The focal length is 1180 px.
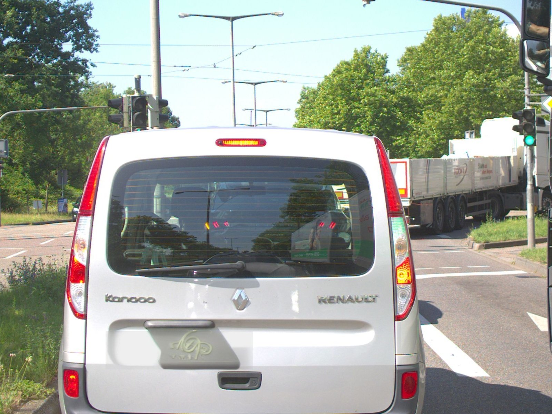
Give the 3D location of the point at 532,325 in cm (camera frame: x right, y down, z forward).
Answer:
(283, 130, 1309)

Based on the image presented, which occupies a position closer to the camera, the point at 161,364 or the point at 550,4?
the point at 161,364

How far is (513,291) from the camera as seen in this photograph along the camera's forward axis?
688 inches

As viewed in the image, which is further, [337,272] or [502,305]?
[502,305]

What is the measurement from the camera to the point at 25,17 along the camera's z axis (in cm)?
6885

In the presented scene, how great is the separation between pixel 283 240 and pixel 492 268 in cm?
1726

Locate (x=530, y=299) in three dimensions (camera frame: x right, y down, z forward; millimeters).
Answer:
(3483, 1258, 16220)

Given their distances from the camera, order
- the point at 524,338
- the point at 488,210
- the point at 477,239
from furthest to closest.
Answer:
the point at 488,210 > the point at 477,239 > the point at 524,338

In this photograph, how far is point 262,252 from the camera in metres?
5.94

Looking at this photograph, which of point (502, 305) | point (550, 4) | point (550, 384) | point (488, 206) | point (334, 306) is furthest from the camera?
point (488, 206)

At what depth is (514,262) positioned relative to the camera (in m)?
23.7

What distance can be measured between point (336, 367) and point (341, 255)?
61cm

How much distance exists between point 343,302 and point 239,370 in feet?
1.90

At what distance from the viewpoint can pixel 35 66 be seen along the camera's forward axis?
72.3 m

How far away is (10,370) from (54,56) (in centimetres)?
6696

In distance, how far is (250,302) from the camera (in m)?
5.29

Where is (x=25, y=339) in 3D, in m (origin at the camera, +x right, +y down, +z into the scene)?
(-2.03, 1.07, 9.58)

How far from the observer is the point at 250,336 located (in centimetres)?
529

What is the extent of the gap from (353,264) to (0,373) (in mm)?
3460

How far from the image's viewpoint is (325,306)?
5304 millimetres

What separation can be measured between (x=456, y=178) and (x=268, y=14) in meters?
27.5

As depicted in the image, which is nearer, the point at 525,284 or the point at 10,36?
the point at 525,284

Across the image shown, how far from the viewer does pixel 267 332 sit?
5307 millimetres
